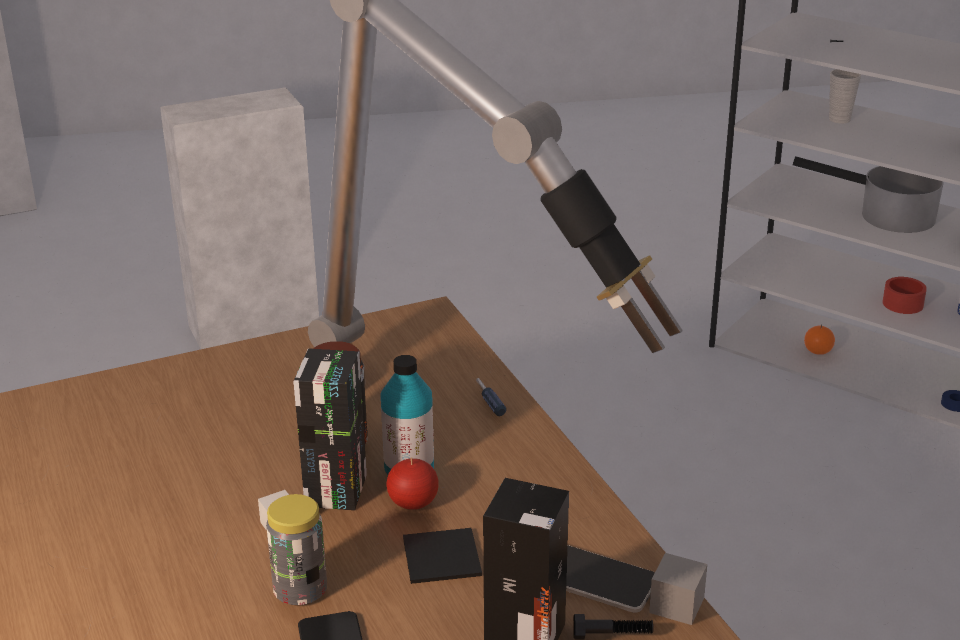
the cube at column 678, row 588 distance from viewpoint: 158cm
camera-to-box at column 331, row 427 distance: 172cm
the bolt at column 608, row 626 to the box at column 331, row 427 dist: 42cm
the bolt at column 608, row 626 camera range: 157cm
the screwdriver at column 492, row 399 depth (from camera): 198cm
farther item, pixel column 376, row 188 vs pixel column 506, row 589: pixel column 376, row 188
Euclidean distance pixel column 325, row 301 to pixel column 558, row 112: 302cm
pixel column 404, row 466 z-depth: 177cm
